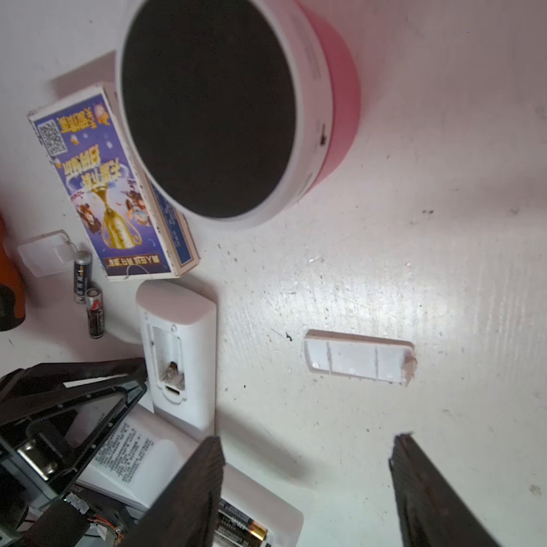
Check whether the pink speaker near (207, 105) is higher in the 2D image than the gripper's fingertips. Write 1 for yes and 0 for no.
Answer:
1
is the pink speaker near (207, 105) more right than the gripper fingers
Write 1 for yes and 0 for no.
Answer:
0
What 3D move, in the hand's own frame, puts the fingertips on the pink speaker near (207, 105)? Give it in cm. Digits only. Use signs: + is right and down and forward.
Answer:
[-2, -9, 3]
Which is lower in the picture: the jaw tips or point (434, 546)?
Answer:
point (434, 546)
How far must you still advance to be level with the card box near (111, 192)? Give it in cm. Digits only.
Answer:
10
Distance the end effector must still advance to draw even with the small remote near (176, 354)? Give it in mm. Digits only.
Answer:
95
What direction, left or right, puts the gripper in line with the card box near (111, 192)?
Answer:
left
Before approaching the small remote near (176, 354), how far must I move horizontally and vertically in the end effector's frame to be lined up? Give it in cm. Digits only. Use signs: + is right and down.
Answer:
[-8, 4]
